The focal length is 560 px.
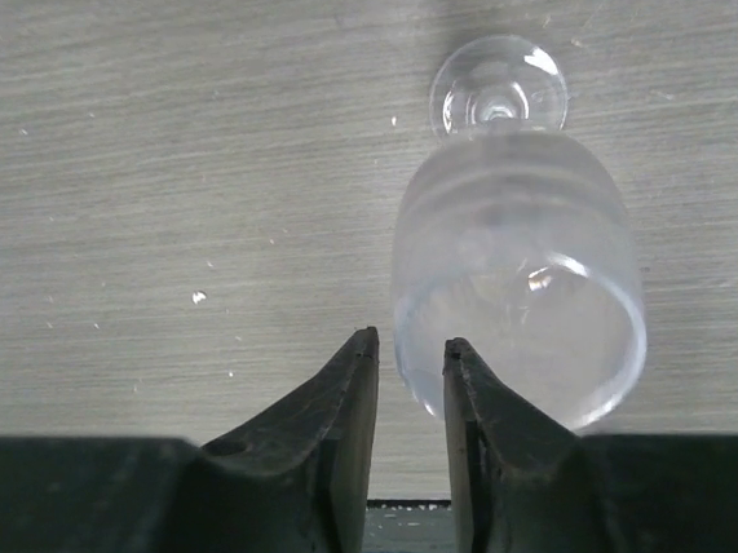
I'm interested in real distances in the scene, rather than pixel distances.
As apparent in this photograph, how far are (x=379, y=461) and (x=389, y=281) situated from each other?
0.157m

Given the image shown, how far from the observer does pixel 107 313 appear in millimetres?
385

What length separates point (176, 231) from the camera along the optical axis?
1.127 feet

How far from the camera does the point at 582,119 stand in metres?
0.268

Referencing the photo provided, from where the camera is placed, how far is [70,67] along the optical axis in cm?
30.3

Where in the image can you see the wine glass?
(515,264)

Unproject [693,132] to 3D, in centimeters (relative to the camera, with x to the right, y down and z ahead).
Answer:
(16.0, -7.1, 26.1)

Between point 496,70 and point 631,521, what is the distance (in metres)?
0.262

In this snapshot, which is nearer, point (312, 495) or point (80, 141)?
point (312, 495)

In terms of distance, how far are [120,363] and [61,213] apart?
0.114 meters

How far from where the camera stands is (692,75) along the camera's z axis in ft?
0.816

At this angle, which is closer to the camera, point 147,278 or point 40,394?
point 147,278

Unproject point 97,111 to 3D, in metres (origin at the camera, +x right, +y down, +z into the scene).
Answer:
(-0.145, -0.089, 0.313)

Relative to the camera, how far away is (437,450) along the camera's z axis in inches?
15.71

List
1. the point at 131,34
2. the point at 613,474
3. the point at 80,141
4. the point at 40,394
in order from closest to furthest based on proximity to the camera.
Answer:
the point at 613,474 → the point at 131,34 → the point at 80,141 → the point at 40,394

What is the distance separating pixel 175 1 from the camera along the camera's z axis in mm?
277

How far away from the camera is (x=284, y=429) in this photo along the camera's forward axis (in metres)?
0.081

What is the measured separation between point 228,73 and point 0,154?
0.496 feet
